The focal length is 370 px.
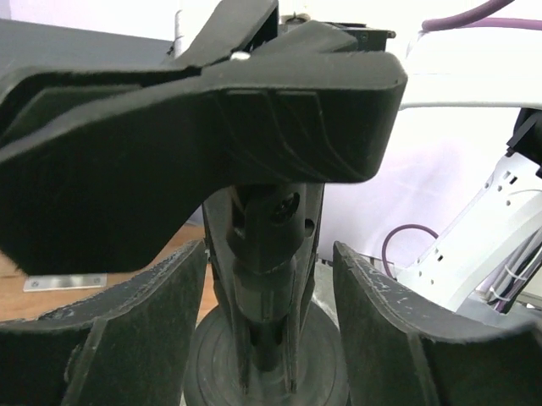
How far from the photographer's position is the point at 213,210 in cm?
18.4

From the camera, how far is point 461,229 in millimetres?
366

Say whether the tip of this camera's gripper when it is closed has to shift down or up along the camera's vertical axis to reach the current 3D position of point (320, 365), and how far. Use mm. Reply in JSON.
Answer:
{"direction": "down", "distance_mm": 86}

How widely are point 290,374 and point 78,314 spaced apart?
12.9cm

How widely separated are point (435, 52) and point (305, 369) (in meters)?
0.232

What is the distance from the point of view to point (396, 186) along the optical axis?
2.191 feet

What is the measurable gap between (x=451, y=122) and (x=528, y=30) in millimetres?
349

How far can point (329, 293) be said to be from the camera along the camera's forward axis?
0.626 metres

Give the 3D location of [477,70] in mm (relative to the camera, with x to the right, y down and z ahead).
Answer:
(152, -97, 262)

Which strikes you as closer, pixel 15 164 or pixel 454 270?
pixel 15 164

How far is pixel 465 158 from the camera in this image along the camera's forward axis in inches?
24.41

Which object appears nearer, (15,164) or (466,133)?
(15,164)

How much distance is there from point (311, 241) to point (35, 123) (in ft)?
0.467

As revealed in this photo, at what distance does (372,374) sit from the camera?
8.2 centimetres

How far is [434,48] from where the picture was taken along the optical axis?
251 mm

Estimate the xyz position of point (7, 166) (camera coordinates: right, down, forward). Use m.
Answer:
(-0.046, -0.006, 0.066)

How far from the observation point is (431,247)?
395mm

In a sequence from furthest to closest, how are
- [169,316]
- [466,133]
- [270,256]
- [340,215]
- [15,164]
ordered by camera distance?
1. [340,215]
2. [466,133]
3. [270,256]
4. [169,316]
5. [15,164]

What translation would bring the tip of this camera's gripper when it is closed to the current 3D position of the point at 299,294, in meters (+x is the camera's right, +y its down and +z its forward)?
(0.015, 0.028, 0.033)

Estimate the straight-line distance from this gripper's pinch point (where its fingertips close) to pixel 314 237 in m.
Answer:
0.052

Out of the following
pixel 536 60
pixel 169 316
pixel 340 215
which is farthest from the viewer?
pixel 340 215

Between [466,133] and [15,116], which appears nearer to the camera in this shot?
[15,116]

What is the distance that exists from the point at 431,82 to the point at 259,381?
0.232m

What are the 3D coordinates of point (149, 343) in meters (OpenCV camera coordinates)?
(-0.029, 0.034, 0.087)

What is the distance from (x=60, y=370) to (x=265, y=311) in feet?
0.328

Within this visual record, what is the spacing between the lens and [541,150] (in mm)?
323

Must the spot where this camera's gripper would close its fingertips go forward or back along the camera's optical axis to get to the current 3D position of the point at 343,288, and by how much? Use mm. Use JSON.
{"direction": "back", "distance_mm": 32}
